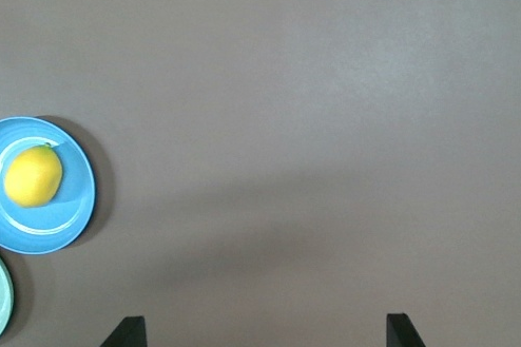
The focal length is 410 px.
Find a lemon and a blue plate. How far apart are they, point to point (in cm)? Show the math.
Lemon: at (33, 177), depth ≈ 53.2 cm
Blue plate: at (37, 230), depth ≈ 59.4 cm
Offset in the image plane ≈ 8.5 cm
Depth offset = 59.4 − 53.2 = 6.2 cm
Distance = √(offset in the image plane² + depth offset²) = √(8.5² + 6.2²) = 10.5 cm
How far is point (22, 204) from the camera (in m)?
0.544
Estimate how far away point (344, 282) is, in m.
0.586
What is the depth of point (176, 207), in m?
0.587
